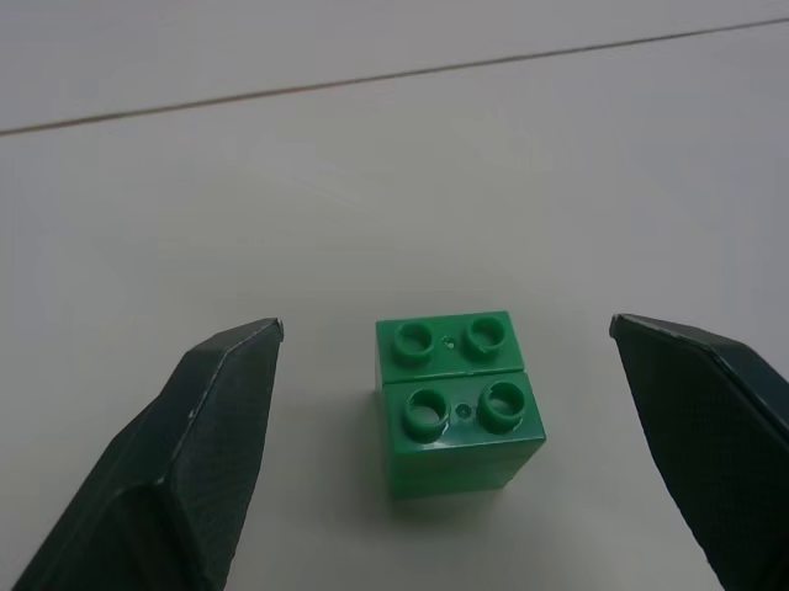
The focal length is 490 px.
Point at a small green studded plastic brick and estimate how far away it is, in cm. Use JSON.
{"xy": [459, 397], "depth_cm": 10.0}
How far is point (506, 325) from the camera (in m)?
0.109
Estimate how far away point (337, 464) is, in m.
0.117
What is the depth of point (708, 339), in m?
0.076
